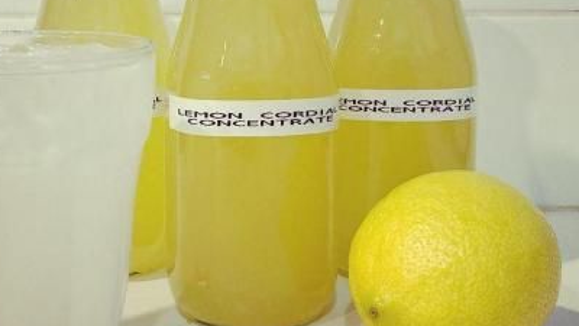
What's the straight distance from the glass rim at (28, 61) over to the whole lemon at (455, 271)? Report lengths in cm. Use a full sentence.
As the crow flies, the glass rim at (28, 61) to the whole lemon at (455, 271) is 14.5 cm.
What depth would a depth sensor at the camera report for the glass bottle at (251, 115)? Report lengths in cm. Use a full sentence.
The distance from the camera to the glass bottle at (251, 115) is 44.1 cm.
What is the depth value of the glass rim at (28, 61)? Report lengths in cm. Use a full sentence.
The glass rim at (28, 61) lies at roughly 38.6 cm from the camera.
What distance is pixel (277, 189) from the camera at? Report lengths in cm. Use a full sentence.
Pixel (277, 189) appears at a camera distance of 44.9 cm.
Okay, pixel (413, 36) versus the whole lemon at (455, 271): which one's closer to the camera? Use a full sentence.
In this photo, of pixel (413, 36) and the whole lemon at (455, 271), the one closer to the camera is the whole lemon at (455, 271).
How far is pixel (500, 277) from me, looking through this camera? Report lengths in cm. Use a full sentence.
The depth of pixel (500, 277) is 40.6 cm.
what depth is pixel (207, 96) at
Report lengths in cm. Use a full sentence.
In this image, the depth of pixel (207, 96) is roughly 44.7 cm.
